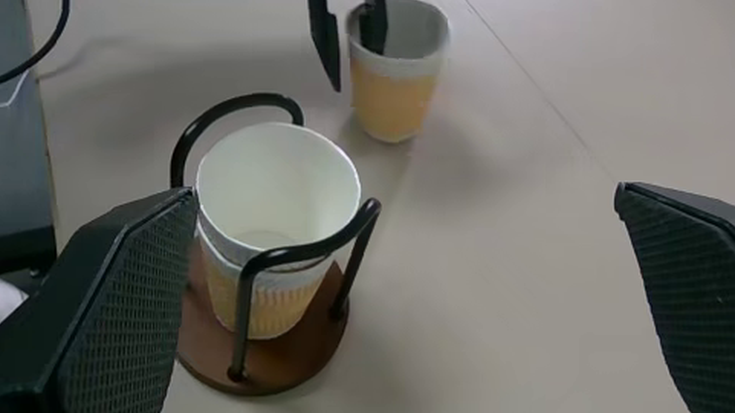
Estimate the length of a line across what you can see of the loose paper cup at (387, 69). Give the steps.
Real span ≈ 6.1 cm
Opposite edges: (350, 69), (440, 69)
Span in pixels = 440 - 350 = 90 px
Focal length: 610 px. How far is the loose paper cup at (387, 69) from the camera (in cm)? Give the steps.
Distance = focal length * real span / span in pixels = 610 * 6.1 / 90 = 41.3 cm
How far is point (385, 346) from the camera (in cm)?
34.3
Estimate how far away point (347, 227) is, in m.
0.25
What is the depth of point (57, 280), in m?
0.07
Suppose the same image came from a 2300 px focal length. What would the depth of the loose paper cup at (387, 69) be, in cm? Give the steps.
Distance = focal length * real span / span in pixels = 2300 * 6.1 / 90 = 155.9 cm
